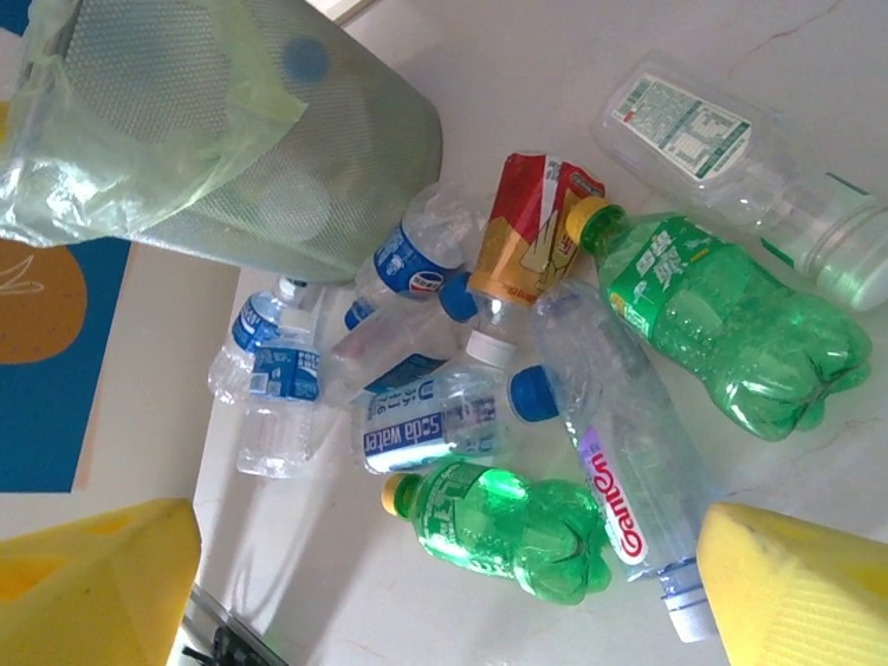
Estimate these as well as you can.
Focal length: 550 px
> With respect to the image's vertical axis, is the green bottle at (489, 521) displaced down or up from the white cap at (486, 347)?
down
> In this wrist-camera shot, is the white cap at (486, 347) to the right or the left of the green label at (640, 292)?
left
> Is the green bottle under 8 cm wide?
Yes.
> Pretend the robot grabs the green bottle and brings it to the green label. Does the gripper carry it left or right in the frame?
right
